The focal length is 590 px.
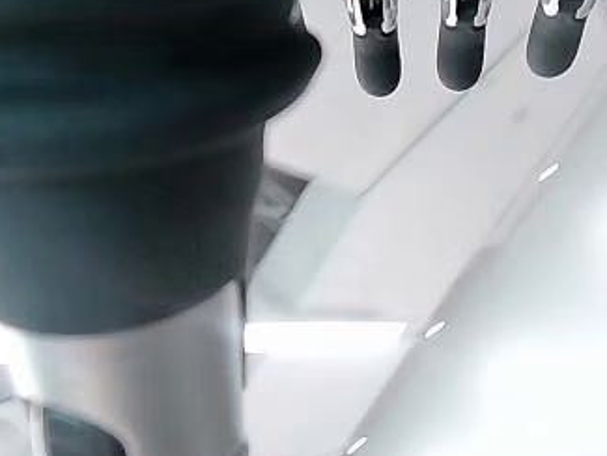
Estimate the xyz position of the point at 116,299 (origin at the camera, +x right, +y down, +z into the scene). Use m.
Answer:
(-0.020, 0.008, 0.066)

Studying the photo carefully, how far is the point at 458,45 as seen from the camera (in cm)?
17.9

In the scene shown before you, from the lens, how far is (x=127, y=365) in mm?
70

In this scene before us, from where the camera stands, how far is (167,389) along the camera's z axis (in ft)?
0.241

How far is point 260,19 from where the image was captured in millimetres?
61

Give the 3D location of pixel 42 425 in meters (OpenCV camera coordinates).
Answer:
(-0.033, 0.025, 0.076)

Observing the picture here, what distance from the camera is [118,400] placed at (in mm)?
72

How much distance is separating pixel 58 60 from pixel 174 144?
1.2 cm

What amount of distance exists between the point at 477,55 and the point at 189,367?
14.9 centimetres

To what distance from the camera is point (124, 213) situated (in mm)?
61

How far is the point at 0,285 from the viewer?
65mm

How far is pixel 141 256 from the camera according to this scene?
0.210 ft

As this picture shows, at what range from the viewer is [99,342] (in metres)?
0.068

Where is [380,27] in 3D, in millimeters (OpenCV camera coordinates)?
(22, -56, 166)

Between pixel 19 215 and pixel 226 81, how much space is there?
0.080ft

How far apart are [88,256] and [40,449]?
33 mm
